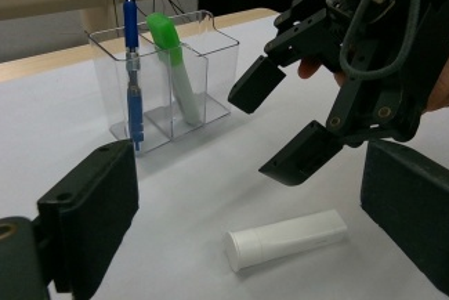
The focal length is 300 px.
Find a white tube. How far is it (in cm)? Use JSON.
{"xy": [286, 238], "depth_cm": 21.0}
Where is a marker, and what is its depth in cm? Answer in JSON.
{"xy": [172, 62], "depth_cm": 25.1}
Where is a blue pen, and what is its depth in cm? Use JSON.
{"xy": [133, 65], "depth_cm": 22.8}
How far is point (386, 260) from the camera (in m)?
0.226
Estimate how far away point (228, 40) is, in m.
0.305
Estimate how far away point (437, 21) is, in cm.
13.0
